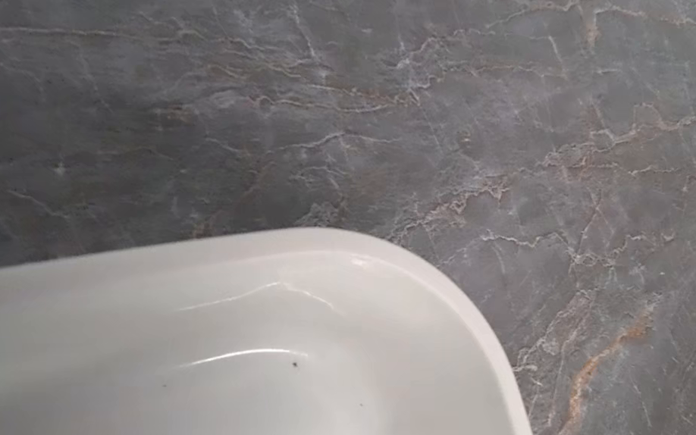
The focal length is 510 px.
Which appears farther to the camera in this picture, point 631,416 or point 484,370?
point 631,416

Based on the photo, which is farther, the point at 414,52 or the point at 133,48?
the point at 414,52

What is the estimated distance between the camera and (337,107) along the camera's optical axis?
0.665 feet

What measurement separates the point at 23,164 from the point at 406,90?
125 millimetres

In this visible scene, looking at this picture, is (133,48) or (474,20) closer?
(133,48)

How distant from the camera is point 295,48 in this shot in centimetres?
20.3

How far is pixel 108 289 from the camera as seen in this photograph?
0.10 metres

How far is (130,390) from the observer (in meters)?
0.14

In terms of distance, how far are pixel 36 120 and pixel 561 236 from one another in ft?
0.64

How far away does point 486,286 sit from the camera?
0.21 metres

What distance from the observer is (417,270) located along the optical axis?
11.8 cm

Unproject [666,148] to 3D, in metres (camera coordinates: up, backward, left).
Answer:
(0.043, -0.290, -0.199)

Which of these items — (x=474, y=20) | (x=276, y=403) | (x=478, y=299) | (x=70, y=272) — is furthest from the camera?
(x=474, y=20)

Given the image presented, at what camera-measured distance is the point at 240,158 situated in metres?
0.18

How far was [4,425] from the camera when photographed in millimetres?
134

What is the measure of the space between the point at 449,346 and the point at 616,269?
6.29 inches

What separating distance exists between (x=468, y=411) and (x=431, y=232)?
8.5cm

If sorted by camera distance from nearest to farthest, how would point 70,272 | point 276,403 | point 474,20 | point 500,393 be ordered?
point 70,272 → point 500,393 → point 276,403 → point 474,20

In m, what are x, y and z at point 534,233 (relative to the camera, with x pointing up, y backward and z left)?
(-0.006, -0.225, -0.087)

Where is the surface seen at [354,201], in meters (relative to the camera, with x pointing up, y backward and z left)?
(0.005, -0.194, -0.004)

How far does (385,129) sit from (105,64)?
0.288ft

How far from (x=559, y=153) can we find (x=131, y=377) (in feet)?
0.66

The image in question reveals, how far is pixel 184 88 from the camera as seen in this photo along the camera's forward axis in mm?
183
